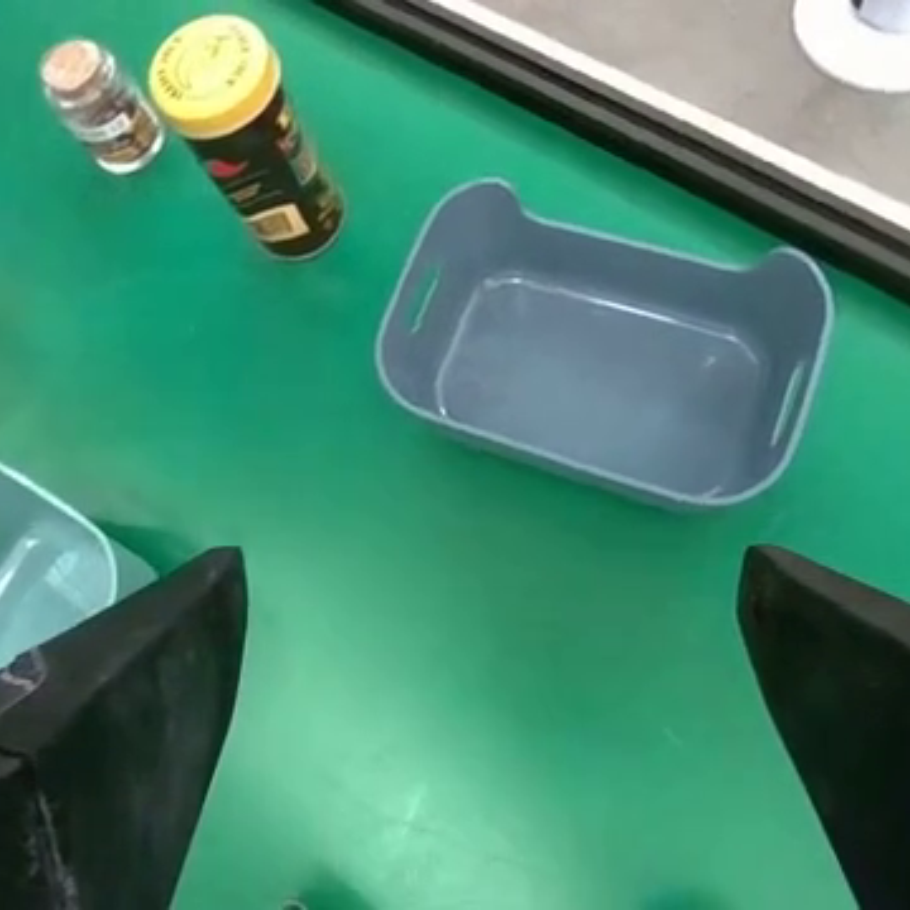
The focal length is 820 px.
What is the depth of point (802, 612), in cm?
9.6
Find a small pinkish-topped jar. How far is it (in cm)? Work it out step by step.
Position in the image: (87, 102)
Edges: (69, 128), (128, 84)
Size in the image = √((128 − 69)² + (128 − 84)²) = 74 px
Real size ≈ 3.7 cm
Distance = focal length × real size / size in the image = 820 × 3.7 / 74 = 41.0 cm
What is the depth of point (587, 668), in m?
0.327
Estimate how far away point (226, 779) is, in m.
0.338
